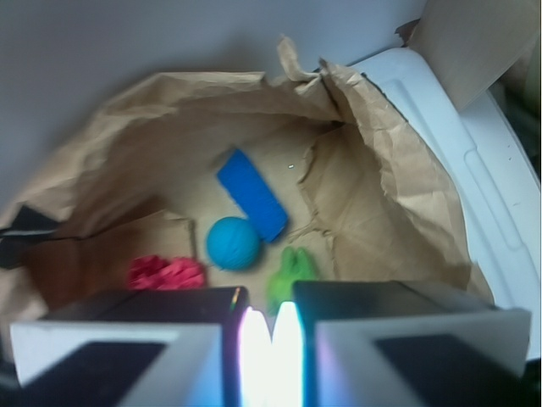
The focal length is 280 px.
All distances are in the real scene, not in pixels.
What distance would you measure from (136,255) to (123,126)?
4.82 inches

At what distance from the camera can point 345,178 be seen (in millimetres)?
215

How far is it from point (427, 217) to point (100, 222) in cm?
23.8

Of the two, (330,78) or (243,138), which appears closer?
(330,78)

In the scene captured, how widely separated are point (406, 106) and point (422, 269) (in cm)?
12.8

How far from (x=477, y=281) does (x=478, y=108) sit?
18.4cm

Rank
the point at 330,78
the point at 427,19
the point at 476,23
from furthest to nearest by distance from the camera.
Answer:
1. the point at 427,19
2. the point at 476,23
3. the point at 330,78

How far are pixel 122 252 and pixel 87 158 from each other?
113 millimetres

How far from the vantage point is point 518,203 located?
0.661 ft

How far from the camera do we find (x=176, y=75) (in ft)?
0.485

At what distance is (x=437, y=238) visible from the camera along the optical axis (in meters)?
0.117

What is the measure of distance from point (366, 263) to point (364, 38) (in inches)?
6.64

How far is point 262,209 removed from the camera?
8.18 inches

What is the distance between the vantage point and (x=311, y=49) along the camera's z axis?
0.627 feet

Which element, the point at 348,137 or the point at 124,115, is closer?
the point at 124,115

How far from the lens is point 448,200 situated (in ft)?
0.375

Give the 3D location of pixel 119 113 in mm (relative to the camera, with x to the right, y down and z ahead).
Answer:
(-76, -52, 152)

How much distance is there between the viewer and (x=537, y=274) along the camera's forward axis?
19.0 centimetres

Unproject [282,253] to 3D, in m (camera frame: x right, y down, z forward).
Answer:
(0.019, 0.036, 0.217)

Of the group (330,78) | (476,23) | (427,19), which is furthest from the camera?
(427,19)

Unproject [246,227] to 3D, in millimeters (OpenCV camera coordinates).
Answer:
(-8, 14, 198)

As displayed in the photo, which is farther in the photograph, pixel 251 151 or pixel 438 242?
pixel 251 151

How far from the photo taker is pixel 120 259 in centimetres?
23.6
